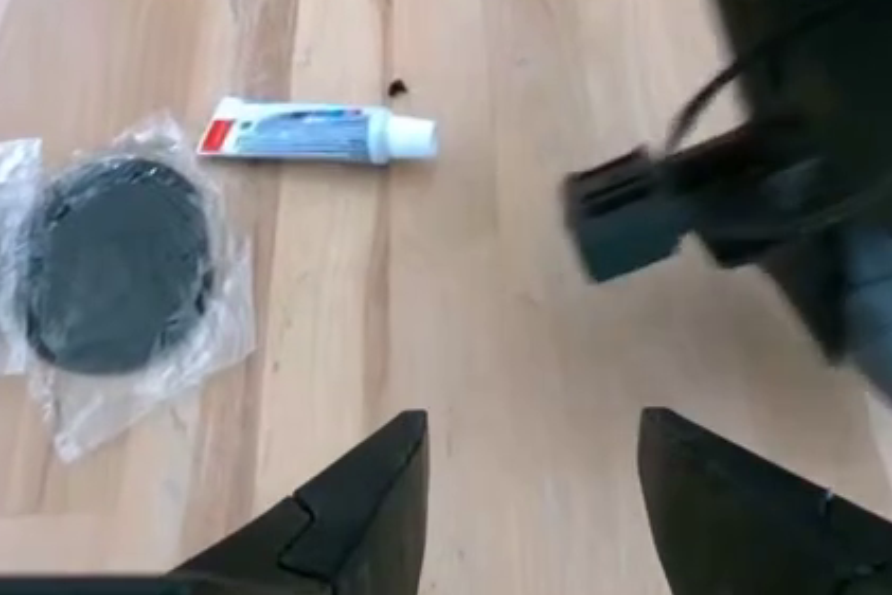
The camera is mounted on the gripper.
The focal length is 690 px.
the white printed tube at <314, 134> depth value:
290 millimetres.
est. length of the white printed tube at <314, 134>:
104 millimetres.
